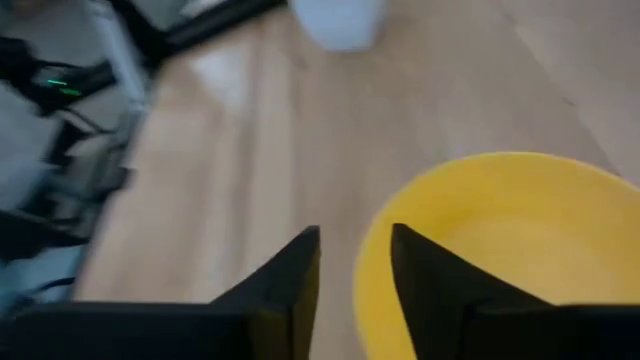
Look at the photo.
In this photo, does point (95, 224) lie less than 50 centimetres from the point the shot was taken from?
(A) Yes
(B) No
(A)
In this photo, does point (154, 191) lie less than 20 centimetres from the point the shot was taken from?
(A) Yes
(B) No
(B)
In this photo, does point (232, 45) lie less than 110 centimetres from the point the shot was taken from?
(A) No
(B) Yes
(B)
